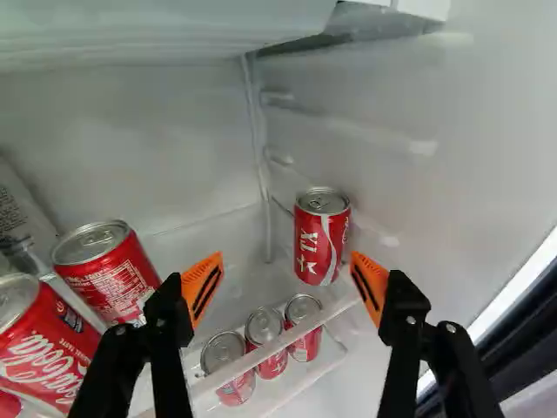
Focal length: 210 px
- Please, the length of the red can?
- ~10.9 cm.
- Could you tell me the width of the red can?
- ~5.5 cm.
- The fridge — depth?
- ~27.7 cm.
